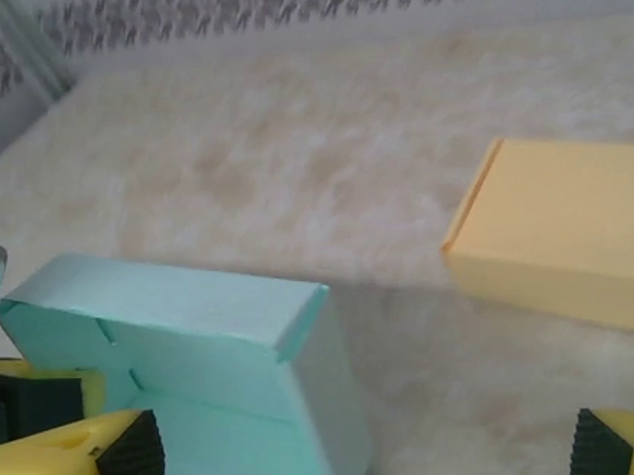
[INFO] farther from camera (the spot at pixel column 403, row 235 vs the spot at pixel column 627, row 377): the spot at pixel column 403, row 235
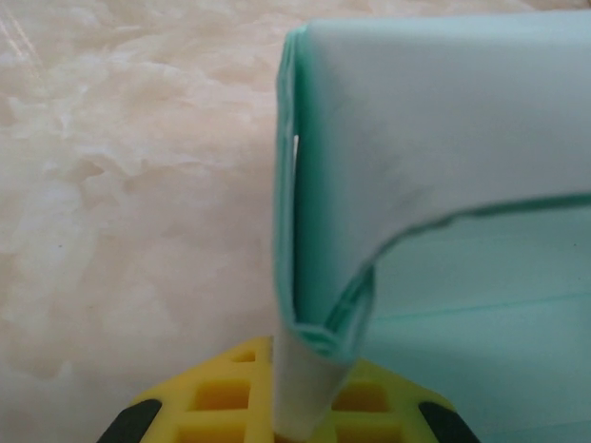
[INFO] farther from camera (the spot at pixel column 258, row 328 vs the spot at pixel column 268, row 403): the spot at pixel column 258, row 328
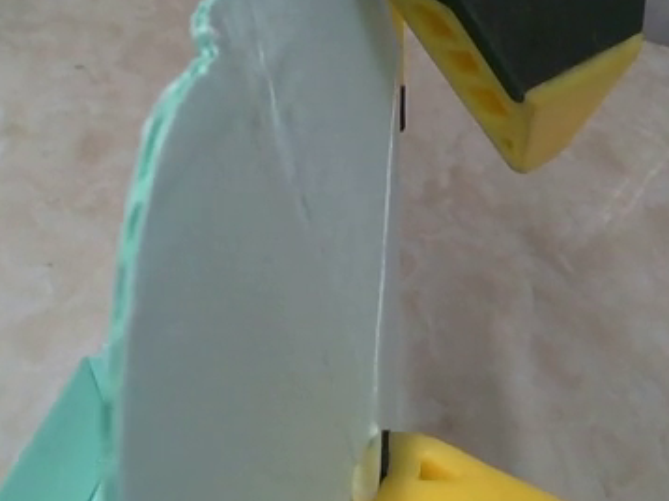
[INFO] farther from camera (the spot at pixel column 126, row 120 vs the spot at pixel column 619, row 8): the spot at pixel column 126, row 120
